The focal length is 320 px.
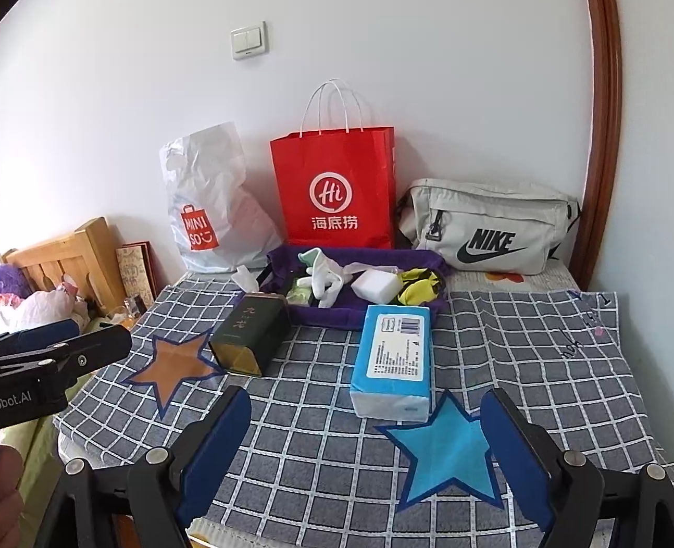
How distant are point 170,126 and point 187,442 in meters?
0.906

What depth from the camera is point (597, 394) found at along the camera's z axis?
1.034 ft

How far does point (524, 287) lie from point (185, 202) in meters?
0.713

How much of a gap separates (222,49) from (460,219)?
0.694 meters

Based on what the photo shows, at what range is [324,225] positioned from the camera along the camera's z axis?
0.674 metres

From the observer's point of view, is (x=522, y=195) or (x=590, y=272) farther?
(x=590, y=272)

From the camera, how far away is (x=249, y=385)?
0.428 metres

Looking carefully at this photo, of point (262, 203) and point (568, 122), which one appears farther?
point (262, 203)

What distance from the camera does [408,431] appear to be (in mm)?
336

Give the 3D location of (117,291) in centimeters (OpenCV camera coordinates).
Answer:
(-80.1, 4.4, 96.7)

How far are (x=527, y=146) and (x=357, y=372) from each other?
630 mm

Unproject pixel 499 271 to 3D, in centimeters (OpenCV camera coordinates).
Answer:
(33.3, -1.0, 60.3)

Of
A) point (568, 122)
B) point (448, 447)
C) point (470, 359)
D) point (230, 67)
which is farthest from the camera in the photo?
point (230, 67)

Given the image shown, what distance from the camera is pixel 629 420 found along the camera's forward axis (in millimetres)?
257

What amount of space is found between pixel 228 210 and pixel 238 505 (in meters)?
0.516

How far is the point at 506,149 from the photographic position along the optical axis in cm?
61.8

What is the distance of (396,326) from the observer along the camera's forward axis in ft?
1.372

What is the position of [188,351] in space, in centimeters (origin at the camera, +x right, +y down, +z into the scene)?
(-25.9, 12.7, 50.1)

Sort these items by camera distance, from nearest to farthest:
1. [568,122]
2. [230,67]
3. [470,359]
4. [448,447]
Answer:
[448,447], [470,359], [568,122], [230,67]

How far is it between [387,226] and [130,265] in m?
0.883

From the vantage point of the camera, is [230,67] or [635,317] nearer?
[635,317]

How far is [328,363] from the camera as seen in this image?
454 millimetres

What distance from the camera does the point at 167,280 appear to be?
1017 mm
